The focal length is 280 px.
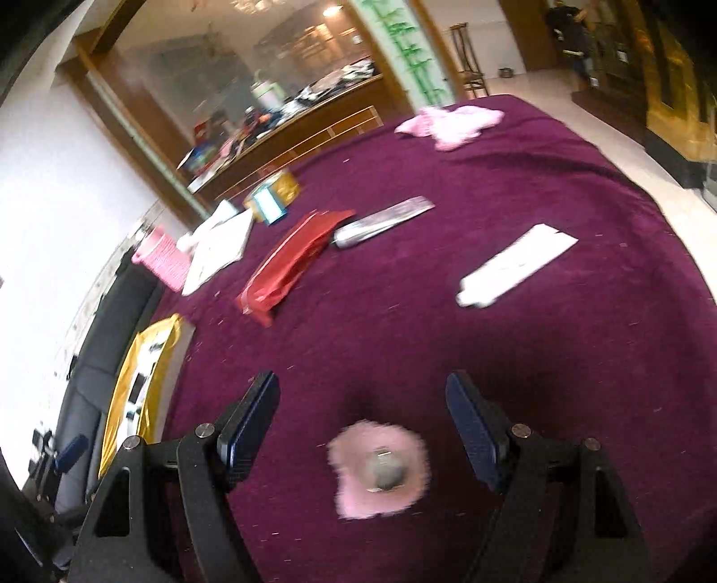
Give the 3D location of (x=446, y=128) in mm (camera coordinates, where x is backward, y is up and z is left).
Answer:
(-329, 253, -126)

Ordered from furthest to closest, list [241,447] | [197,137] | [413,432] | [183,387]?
[197,137]
[183,387]
[413,432]
[241,447]

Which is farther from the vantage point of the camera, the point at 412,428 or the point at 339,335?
the point at 339,335

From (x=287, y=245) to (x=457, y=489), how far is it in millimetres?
299

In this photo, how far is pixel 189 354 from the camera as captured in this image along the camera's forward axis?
1.096 feet

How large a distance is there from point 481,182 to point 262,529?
380 mm

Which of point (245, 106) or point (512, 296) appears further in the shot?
point (245, 106)

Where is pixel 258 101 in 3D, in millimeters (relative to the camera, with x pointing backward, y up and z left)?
(-1037, 1009, 505)

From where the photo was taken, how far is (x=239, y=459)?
68 mm

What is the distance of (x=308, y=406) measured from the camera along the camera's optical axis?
19.7cm

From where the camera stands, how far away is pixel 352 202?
1.191 feet

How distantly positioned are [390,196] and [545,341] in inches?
10.01

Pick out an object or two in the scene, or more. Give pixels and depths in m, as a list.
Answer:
- white tube [516,265]: 0.169 m
- red packet [291,263]: 0.294 m
- silver tube [381,222]: 0.278 m
- fluffy pink puff [379,469]: 0.120 m
- pink cloth [448,121]: 0.334 m

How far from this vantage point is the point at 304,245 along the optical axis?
30.4cm

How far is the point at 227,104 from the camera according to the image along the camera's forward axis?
41.22 inches

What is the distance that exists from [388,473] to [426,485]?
3.0cm

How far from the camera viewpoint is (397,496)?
110mm

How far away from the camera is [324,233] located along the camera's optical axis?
0.307m
